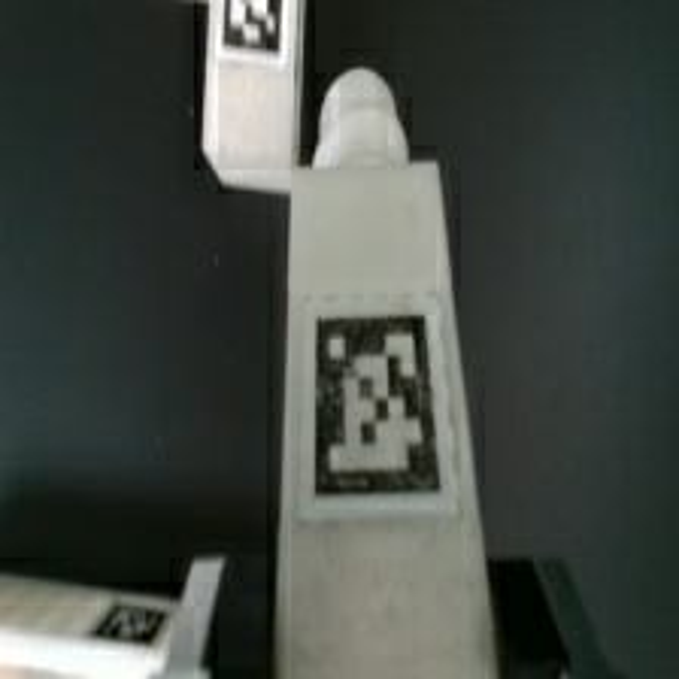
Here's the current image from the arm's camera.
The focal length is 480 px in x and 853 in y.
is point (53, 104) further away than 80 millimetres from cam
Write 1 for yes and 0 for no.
1
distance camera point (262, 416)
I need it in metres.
Approximately 0.192 metres
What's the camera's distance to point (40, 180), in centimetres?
Approximately 19.6 centimetres
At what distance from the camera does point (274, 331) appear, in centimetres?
Approximately 19.5 centimetres
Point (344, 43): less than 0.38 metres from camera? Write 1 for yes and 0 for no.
1
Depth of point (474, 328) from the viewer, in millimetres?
Approximately 198 millimetres
